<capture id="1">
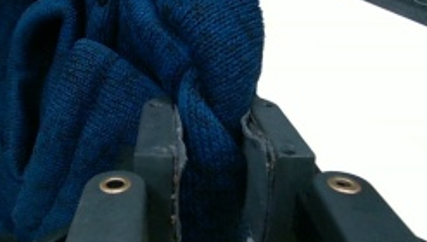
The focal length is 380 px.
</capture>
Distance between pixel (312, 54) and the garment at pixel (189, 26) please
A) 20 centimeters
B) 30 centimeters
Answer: B
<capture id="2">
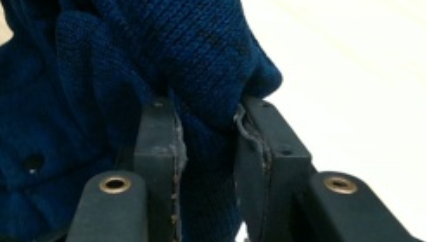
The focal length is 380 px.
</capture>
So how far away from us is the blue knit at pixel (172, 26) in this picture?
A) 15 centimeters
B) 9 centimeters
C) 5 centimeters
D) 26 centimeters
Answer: B
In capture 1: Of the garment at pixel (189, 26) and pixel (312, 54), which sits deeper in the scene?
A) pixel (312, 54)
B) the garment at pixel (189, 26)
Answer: A
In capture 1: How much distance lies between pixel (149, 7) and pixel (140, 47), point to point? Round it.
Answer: 1 centimeter.
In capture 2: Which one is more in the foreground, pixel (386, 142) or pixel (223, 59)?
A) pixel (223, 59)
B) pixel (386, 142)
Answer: A
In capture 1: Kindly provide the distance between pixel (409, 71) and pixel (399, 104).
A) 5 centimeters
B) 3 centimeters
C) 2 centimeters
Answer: A
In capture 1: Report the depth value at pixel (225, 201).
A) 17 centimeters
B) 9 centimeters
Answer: B
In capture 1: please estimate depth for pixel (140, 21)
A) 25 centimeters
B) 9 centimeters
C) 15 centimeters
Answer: B
